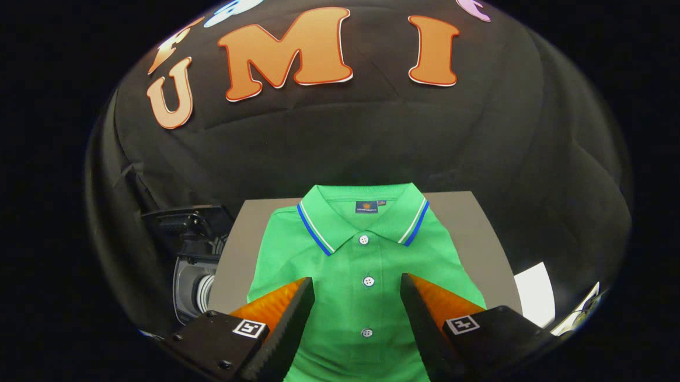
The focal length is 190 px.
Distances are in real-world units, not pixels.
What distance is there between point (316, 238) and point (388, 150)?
511 millimetres

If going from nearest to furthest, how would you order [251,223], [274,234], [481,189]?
[274,234] < [251,223] < [481,189]

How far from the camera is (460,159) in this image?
2.043 feet

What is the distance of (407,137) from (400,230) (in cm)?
49.8

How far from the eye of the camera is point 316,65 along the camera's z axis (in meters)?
0.41

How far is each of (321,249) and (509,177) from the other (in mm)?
896

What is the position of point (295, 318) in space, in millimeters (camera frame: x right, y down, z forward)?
(-29, 86, 87)

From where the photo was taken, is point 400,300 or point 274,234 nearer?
point 400,300

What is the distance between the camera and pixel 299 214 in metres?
0.24

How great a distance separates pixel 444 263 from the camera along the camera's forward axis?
0.15m

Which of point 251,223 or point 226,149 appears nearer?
point 251,223

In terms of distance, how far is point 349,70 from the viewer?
42.0cm

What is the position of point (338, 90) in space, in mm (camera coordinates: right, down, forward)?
(-10, -325, 469)

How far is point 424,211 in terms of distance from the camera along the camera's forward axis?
208 millimetres

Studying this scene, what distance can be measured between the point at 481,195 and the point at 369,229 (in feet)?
2.74

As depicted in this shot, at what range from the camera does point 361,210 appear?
0.773 ft

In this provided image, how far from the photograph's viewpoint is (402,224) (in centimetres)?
18.6

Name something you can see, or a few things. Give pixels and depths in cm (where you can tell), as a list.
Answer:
- washing machine [194,284]
- grey table [480,231]: 19.8 cm
- folded green shirt [358,290]: 13.7 cm
